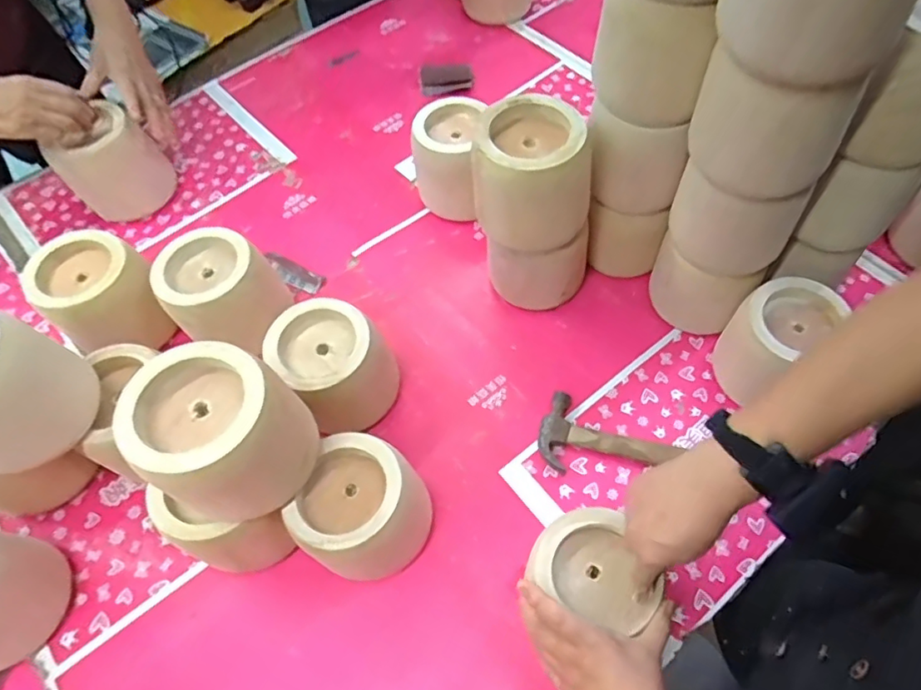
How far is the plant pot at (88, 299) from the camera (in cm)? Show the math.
Edge pixels: (20, 275), (176, 331)
Actual span: about 21.5 cm
Span in the image = sqrt((176 - 20)^2 + (331 - 275)^2) = 166 px
Focal length: about 570 px
Distance = focal length * actual span / span in the image = 570 * 21.5 / 166 = 73.8 cm
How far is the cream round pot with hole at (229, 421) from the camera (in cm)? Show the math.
Edge pixels: (134, 375), (301, 490)
Actual span: about 18.6 cm
Span in the image = sqrt((301 - 134)^2 + (490 - 375)^2) = 203 px
Distance = focal length * actual span / span in the image = 570 * 18.6 / 203 = 52.2 cm
